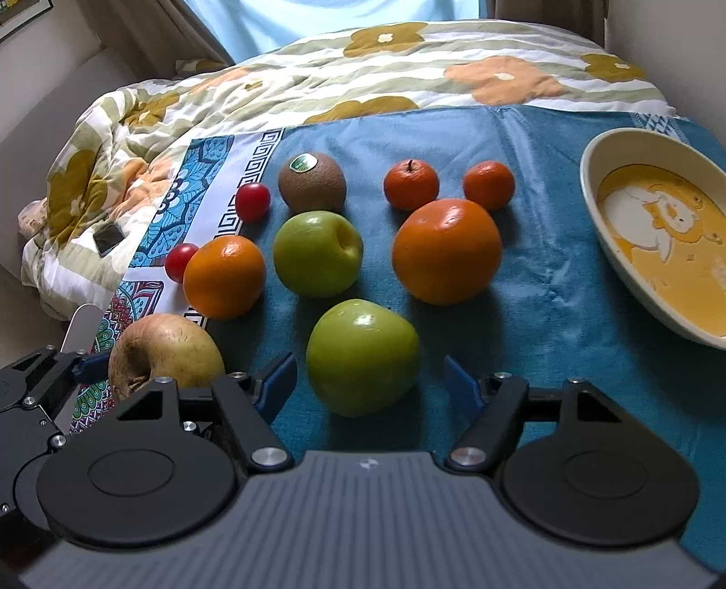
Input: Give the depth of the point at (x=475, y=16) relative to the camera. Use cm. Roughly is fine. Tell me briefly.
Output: Somewhere near 109 cm.
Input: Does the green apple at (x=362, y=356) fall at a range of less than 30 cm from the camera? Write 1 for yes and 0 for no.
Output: 1
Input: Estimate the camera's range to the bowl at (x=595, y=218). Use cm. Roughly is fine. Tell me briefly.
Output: 16 cm, roughly.
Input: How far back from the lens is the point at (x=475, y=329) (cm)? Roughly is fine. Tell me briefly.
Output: It's roughly 18 cm from the lens.
